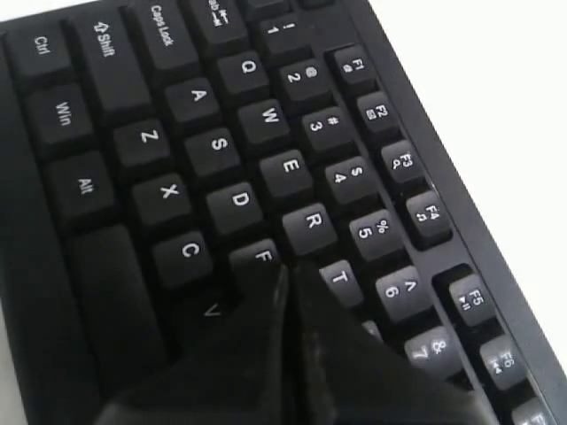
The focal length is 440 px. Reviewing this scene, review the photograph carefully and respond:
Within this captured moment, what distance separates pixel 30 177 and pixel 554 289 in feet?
0.605

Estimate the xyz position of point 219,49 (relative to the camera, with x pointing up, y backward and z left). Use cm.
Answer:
(4.9, -14.8, 2.2)

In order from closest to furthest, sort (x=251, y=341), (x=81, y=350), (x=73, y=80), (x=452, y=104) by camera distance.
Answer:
1. (x=251, y=341)
2. (x=81, y=350)
3. (x=73, y=80)
4. (x=452, y=104)

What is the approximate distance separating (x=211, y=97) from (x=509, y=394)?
0.417 ft

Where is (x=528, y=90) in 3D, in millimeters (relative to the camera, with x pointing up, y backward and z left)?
(45, -190, -106)

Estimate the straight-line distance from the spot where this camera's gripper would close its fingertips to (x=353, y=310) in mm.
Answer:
21

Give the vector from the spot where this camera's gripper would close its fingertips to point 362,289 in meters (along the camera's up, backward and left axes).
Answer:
(0.005, -0.012, -0.023)

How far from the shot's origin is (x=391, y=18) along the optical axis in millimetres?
188

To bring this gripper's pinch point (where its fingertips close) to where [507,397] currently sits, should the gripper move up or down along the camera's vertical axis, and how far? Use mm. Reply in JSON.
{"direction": "down", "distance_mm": 25}

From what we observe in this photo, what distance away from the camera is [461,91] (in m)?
0.184

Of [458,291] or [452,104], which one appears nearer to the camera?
[458,291]

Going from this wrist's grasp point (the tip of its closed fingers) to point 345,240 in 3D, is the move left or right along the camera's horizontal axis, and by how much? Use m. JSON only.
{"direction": "right", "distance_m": 0.018}

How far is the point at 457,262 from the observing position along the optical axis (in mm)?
141

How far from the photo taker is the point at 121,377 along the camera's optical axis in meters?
0.116

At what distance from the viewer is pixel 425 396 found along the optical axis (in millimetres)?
55

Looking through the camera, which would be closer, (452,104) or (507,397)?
(507,397)

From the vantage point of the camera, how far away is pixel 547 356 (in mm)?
135

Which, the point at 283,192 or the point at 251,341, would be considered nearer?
the point at 251,341

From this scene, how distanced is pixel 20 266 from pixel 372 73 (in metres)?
0.126

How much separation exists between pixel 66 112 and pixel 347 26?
101mm

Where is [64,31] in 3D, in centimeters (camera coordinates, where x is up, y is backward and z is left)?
(5.3, -14.3, 7.1)

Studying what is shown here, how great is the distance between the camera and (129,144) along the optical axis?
133mm

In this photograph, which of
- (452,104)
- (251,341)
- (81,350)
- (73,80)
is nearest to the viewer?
(251,341)

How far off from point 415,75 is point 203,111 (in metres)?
0.093

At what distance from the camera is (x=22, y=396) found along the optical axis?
0.386 ft

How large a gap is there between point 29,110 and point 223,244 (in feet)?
0.236

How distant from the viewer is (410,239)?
14.0 centimetres
